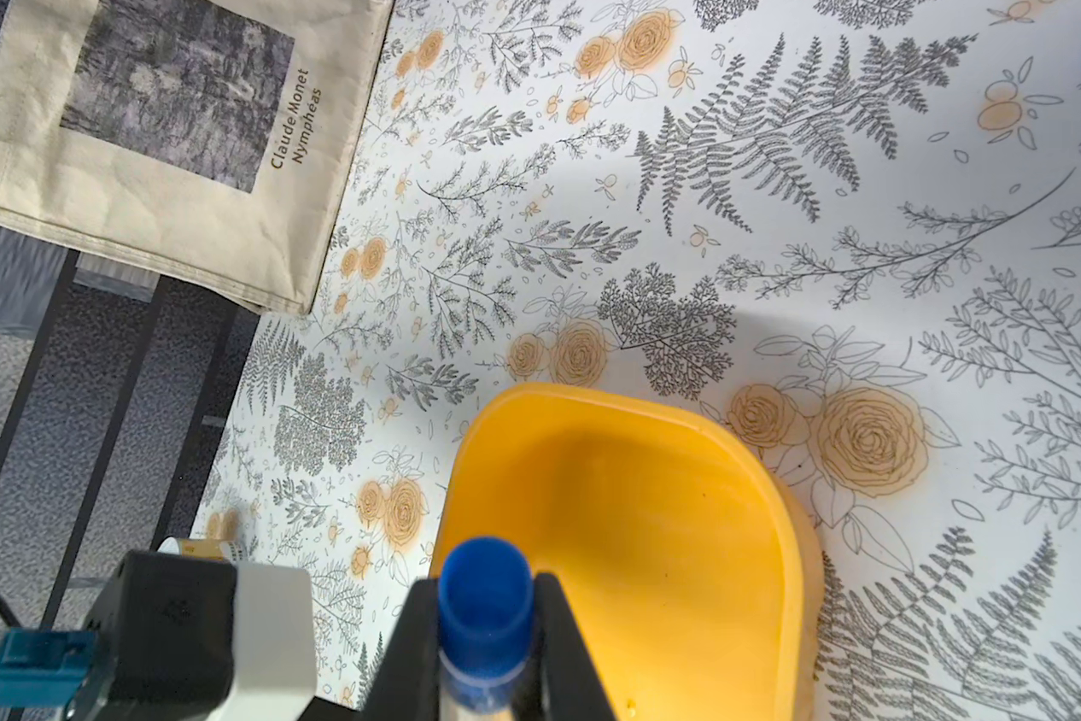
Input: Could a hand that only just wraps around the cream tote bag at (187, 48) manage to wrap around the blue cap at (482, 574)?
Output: yes
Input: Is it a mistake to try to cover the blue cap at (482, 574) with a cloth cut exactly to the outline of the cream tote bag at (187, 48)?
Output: no
